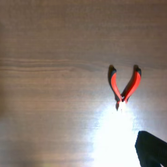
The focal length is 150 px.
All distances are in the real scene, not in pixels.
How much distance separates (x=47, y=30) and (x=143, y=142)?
0.28m

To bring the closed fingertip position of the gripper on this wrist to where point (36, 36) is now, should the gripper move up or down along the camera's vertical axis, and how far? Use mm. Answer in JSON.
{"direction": "up", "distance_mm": 133}

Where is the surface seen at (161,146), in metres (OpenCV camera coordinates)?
(0.037, 0.031, 0.078)

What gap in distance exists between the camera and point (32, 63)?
12.59 inches

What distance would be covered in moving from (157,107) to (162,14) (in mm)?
211

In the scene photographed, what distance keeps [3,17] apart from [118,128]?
1.210ft

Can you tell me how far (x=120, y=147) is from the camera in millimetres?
414

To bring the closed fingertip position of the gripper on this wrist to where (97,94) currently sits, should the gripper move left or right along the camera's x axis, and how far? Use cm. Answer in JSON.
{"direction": "right", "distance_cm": 4.4}

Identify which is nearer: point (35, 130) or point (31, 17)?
point (31, 17)

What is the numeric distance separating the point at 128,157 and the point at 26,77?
1.135 ft

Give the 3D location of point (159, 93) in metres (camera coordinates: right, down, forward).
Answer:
(0.177, 0.025, 0.380)

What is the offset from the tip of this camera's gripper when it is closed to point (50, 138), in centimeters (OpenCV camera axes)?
(-7.3, 10.9, 28.7)

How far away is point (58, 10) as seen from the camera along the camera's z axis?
0.974 feet

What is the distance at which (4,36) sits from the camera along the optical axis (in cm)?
29.5

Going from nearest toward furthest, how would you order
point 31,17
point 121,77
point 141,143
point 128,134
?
point 141,143, point 31,17, point 121,77, point 128,134

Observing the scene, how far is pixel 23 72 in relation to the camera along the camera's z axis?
323 millimetres

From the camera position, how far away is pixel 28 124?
0.36m

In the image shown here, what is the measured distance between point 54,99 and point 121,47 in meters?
0.19

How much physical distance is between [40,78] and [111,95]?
169 mm

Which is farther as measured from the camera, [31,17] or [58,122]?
[58,122]

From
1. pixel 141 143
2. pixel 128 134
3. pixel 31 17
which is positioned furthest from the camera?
pixel 128 134

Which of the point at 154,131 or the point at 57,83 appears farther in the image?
the point at 154,131

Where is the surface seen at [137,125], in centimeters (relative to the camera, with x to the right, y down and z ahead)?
(13.4, 10.7, 40.0)

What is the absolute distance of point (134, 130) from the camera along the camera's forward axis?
1.323 feet

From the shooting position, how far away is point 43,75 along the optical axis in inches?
13.01

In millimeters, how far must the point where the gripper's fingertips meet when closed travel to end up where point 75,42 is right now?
256

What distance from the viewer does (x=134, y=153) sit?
0.42 meters
